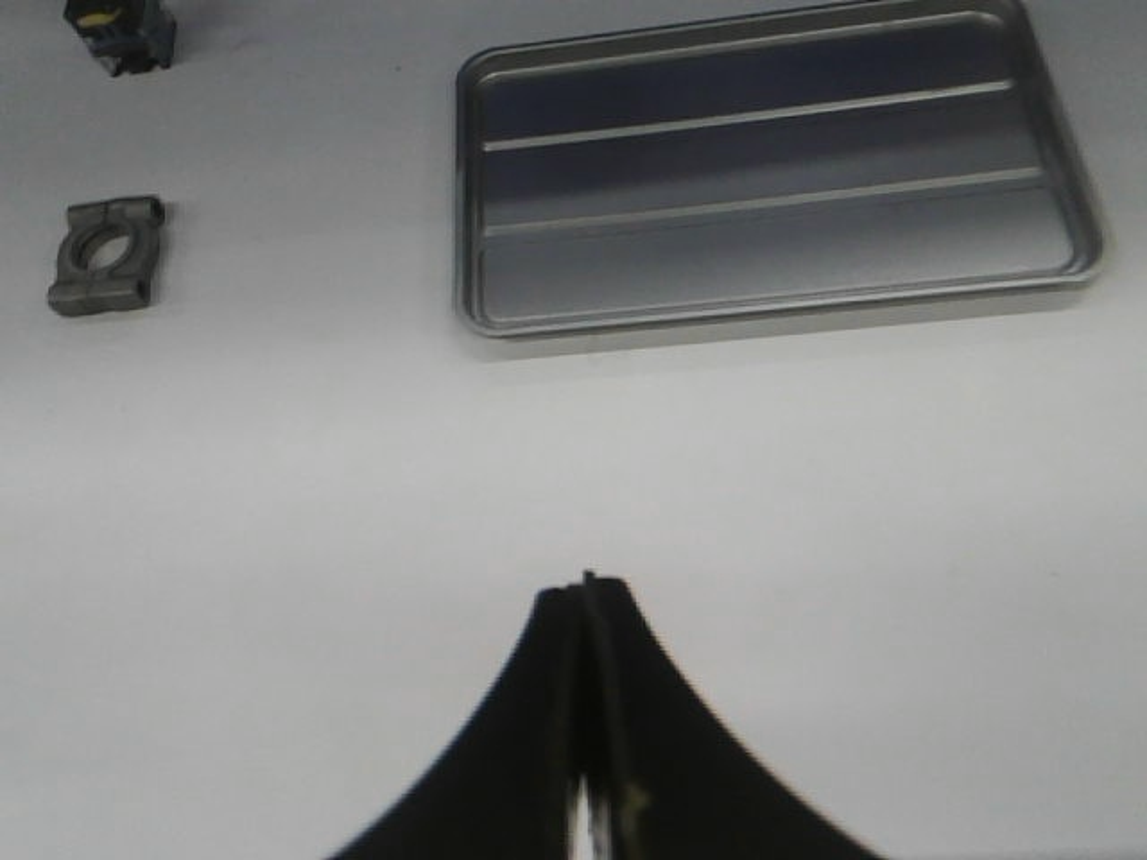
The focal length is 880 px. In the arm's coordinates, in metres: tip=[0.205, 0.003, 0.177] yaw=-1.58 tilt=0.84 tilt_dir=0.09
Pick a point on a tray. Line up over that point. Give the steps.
Tray: pixel (830, 156)
Spot straight below the gripper: (654, 774)
Error right in the picture ~ 0.084 m
Error up in the picture ~ 0.225 m
Picture right, in the arm's axes = (cos(yaw), sin(yaw)) = (cos(-1.58), sin(-1.58)) = (-0.009, -1.000)
Picture up, in the arm's axes = (-sin(yaw), cos(yaw)) = (1.000, -0.009)
Move = error right * picture right + error up * picture up = 0.084 * (-0.009, -1.000) + 0.225 * (1.000, -0.009) = (0.224, -0.086) m
Target = tip + move = (0.205, 0.003) + (0.224, -0.086) = (0.429, -0.083) m
Distance to move = sqrt(0.224**2 + (-0.086)**2) = 0.240 m
Lined up before the move (within 0.02 m)? 0.240 >= 0.02, so no
